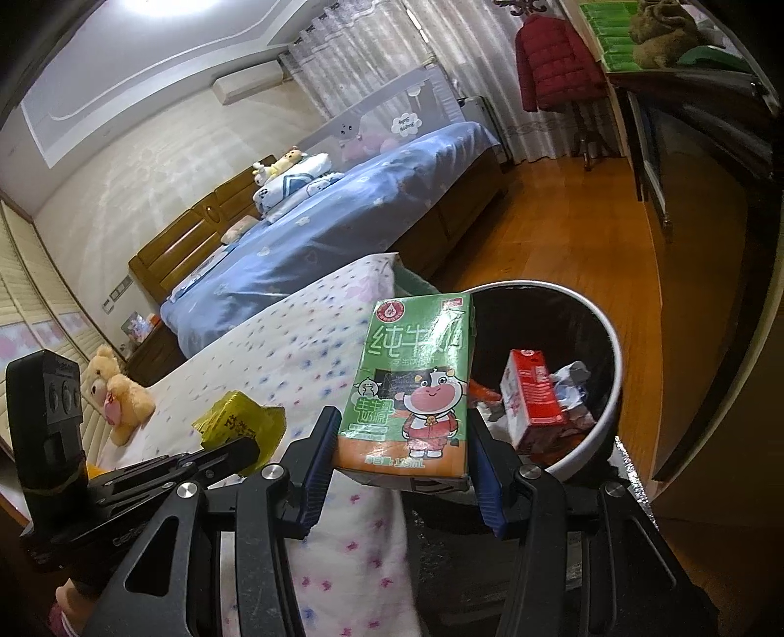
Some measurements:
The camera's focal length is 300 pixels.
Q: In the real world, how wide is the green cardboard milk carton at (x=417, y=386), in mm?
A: It measures about 43 millimeters.
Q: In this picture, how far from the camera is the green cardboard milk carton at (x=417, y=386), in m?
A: Somewhere near 0.107 meters.
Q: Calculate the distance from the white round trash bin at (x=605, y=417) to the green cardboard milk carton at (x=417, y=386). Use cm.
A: Close to 11.3 centimeters.
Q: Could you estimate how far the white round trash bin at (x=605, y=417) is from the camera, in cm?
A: It's about 13.3 centimeters away.
